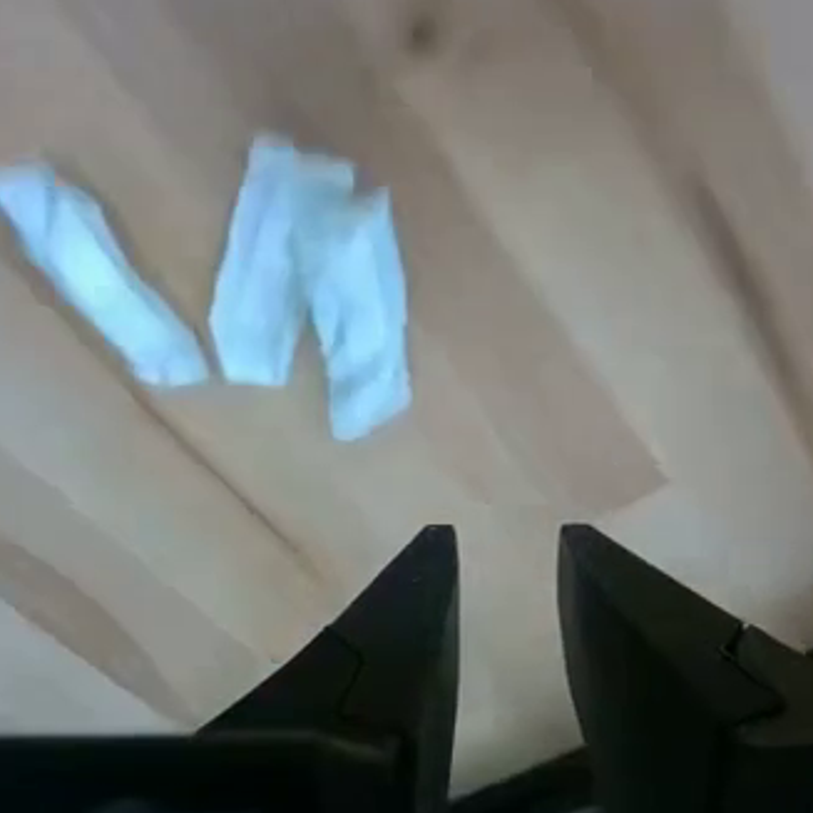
- How far are the gripper fingertips from the pale strips at (234, 287)?
A. 4.9 centimeters B. 7.1 centimeters C. 10.3 centimeters
- C
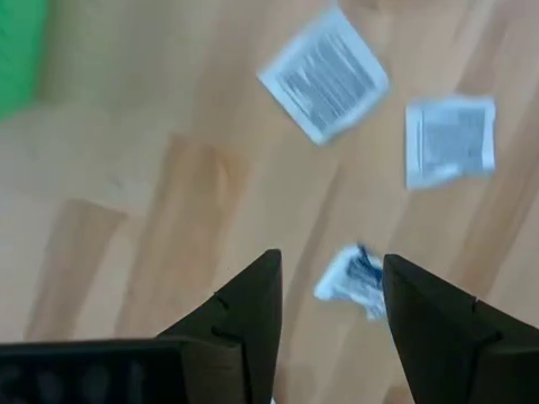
- How far are the gripper fingertips from the small blue-and-white packet at (352, 282)?
A. 5.3 centimeters B. 25.5 centimeters C. 11.6 centimeters D. 55.8 centimeters
- C
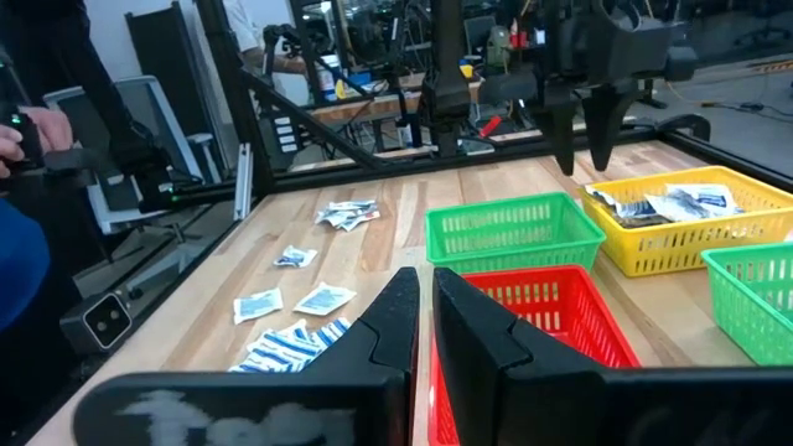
- How far are the gripper fingertips from the red tray at (564, 325)?
A. 11.6 centimeters B. 23.6 centimeters
- B
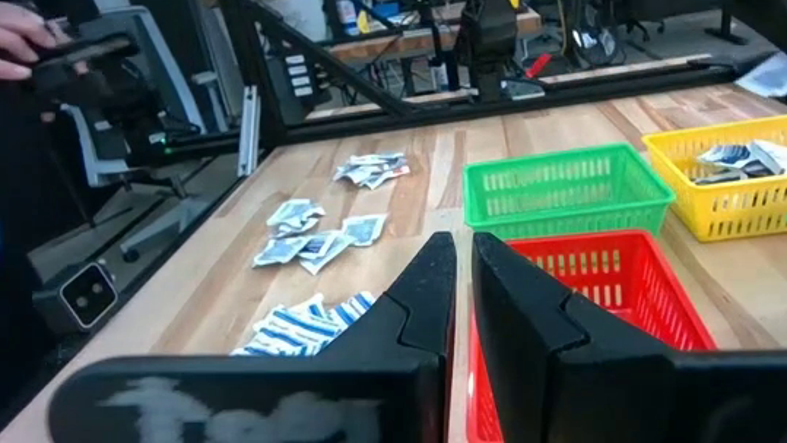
- How far are the gripper fingertips from the yellow tray at (780, 195)?
A. 33.6 centimeters B. 23.8 centimeters
- A
